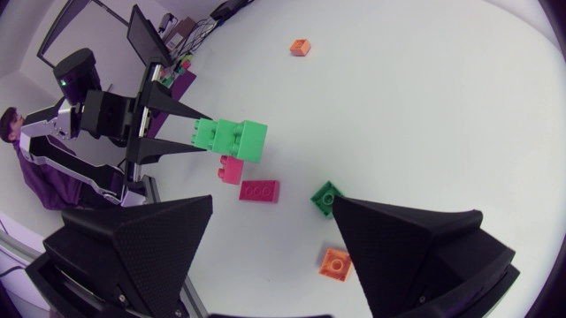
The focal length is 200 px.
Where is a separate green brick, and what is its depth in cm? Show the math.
Position in the image: (323, 198)
Opposite edges: (319, 210), (339, 190)
Size in pixels = √((339 − 319)² + (210 − 190)²) = 28 px
Physical size ≈ 3.3 cm
Depth = focal length × physical size / size in pixels = 200 × 3.3 / 28 = 23.6 cm
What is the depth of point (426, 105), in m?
0.21
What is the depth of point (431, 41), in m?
0.23
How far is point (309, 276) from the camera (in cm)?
20.4
